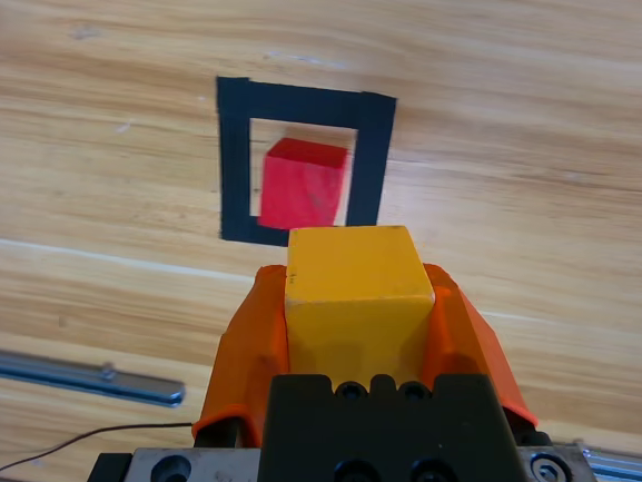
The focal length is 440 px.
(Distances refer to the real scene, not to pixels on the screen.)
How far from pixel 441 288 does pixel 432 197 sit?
0.490 ft

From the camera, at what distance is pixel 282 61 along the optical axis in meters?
0.242

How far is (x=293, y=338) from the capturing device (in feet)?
0.396

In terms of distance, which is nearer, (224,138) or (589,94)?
(589,94)

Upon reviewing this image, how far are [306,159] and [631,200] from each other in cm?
18.8

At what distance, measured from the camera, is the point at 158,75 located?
0.255 m

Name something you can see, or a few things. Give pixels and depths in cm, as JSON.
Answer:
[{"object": "yellow cube", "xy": [356, 293], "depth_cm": 11.6}, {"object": "black tape square", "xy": [235, 159], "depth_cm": 27.1}, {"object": "metal rail", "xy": [79, 374], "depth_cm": 36.5}, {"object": "red cube", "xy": [302, 183], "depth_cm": 22.8}]

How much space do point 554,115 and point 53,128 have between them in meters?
0.298

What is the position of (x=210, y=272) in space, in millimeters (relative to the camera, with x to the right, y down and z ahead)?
(-78, 22, 311)

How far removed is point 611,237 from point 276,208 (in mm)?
201

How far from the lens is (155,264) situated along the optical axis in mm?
315

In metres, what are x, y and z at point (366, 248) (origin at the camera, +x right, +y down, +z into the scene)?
(0.014, 0.002, 0.132)

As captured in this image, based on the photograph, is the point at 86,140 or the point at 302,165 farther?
the point at 86,140

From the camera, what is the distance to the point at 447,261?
27.9 centimetres

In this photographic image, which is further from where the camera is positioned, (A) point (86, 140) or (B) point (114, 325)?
(B) point (114, 325)

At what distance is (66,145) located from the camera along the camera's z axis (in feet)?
0.930

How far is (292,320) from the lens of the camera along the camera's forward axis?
0.117 m

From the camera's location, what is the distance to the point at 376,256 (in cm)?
12.8
